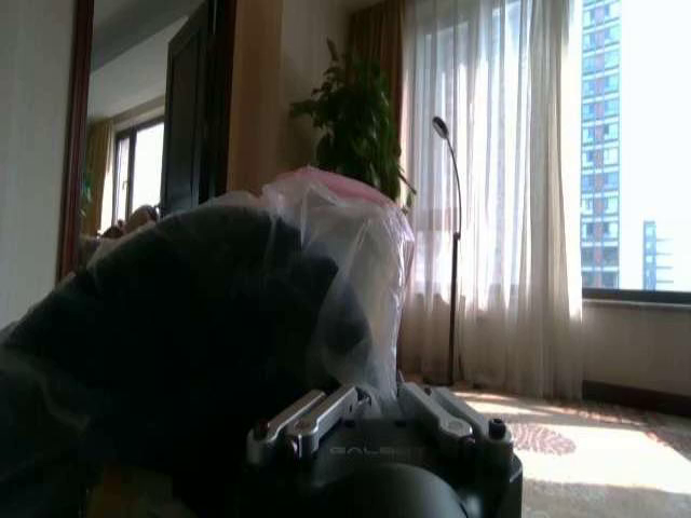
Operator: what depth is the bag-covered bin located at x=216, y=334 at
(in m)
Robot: Close to 0.198 m.
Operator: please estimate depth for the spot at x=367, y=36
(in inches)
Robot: 119.3 in, roughly.
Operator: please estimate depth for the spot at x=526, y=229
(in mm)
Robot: Close to 2376 mm.
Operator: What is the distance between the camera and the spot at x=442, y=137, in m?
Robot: About 2.764 m.
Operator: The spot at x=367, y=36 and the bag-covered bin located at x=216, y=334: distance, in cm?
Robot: roughly 322.8 cm
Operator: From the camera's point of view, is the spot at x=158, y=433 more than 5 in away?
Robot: yes
